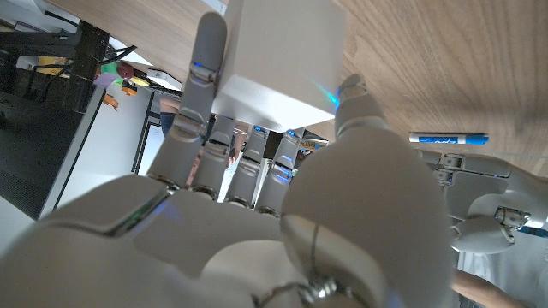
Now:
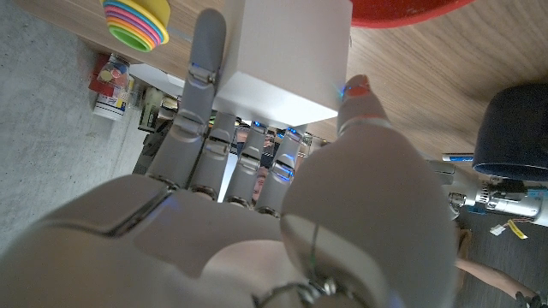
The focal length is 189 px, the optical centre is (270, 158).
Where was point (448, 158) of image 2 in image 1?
[416, 139]
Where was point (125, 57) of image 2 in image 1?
out of view
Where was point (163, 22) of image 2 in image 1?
out of view
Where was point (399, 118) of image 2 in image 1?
[382, 71]
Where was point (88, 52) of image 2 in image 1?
out of view
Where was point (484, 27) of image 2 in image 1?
out of view
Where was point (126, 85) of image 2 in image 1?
out of view
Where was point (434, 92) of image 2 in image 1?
out of view
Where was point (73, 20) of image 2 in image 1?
out of view
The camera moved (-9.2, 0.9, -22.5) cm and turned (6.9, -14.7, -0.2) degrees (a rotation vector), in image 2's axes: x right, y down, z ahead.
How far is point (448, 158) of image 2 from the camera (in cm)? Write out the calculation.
Match in image 1: (416, 139)
Lens distortion: small
Corrected for the turn = (416, 139) rotated by (-6.9, 14.7, 0.2) degrees = (514, 160)
Parallax in x = 514 − 448 = 66 px
Pixels from centre = 514 − 270 = 244 px
Depth = (focal length × move right − pixels from centre × move ahead) ÷ parallax = (189 × (-9.2) − 244 × (-22.5)) ÷ 66 = (-1738.8 − (-5490)) ÷ 66 = 3751.2 ÷ 66 = 56.8 cm
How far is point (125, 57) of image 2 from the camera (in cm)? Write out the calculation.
Match in image 1: out of view, so can't triangulate
Estimated depth ≈ 70.0 cm
